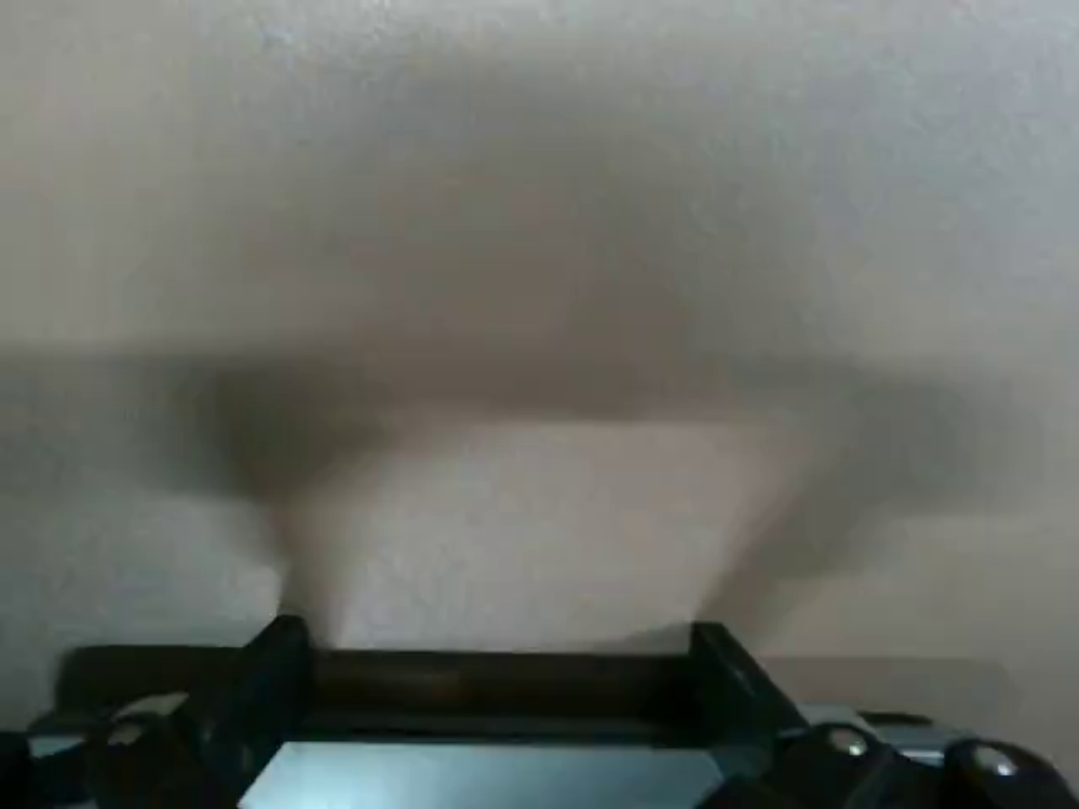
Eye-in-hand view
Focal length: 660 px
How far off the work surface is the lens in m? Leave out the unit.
0.12
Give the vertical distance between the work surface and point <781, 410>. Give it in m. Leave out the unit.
0.00
